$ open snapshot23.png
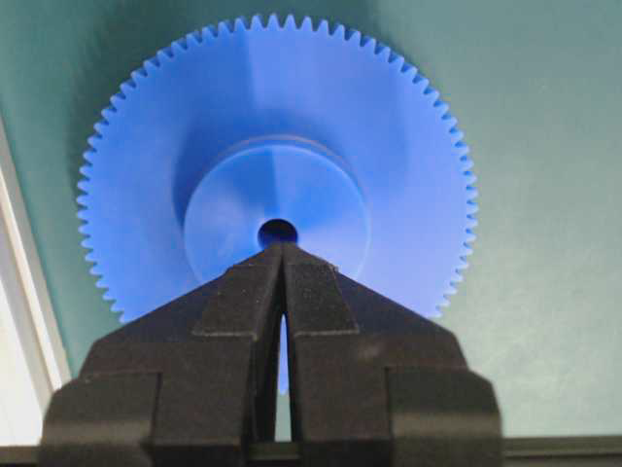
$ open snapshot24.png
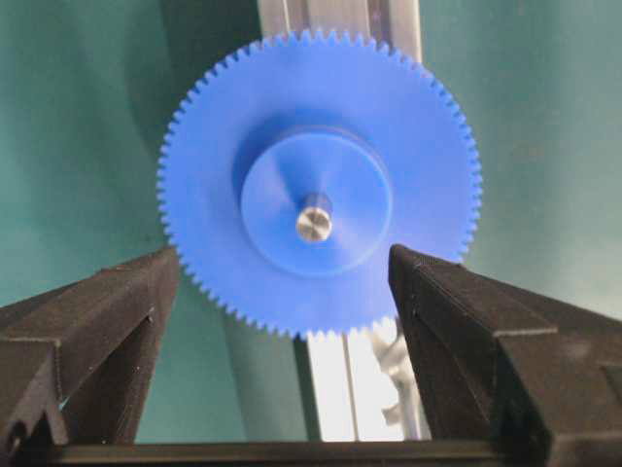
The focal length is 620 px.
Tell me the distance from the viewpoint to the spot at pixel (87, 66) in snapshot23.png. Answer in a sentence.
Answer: Measured from the camera, the spot at pixel (87, 66) in snapshot23.png is 18.8 cm away.
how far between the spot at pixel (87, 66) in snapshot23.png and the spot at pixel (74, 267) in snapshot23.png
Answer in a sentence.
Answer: As the crow flies, the spot at pixel (87, 66) in snapshot23.png to the spot at pixel (74, 267) in snapshot23.png is 6.9 cm.
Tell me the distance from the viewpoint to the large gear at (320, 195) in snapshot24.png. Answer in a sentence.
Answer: The large gear at (320, 195) in snapshot24.png is at a depth of 21.1 cm.
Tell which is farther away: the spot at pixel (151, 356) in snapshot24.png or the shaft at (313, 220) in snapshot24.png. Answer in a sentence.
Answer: Seen from the camera, of the spot at pixel (151, 356) in snapshot24.png and the shaft at (313, 220) in snapshot24.png the further one is the shaft at (313, 220) in snapshot24.png.
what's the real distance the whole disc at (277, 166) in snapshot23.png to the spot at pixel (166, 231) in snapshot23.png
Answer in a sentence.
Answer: The distance of the whole disc at (277, 166) in snapshot23.png from the spot at pixel (166, 231) in snapshot23.png is about 4.3 cm.
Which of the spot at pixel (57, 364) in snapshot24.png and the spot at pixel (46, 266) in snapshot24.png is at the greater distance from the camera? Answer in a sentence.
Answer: In terms of distance to the camera, between the spot at pixel (57, 364) in snapshot24.png and the spot at pixel (46, 266) in snapshot24.png the larger belongs to the spot at pixel (46, 266) in snapshot24.png.
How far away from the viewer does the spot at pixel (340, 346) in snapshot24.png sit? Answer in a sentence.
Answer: The depth at the spot at pixel (340, 346) in snapshot24.png is 28.1 cm.
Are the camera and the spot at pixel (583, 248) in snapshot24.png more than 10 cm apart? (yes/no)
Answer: yes
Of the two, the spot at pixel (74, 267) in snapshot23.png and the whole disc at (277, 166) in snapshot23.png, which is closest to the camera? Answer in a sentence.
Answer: Comparing how far the spot at pixel (74, 267) in snapshot23.png and the whole disc at (277, 166) in snapshot23.png are from the camera, the nearer is the whole disc at (277, 166) in snapshot23.png.
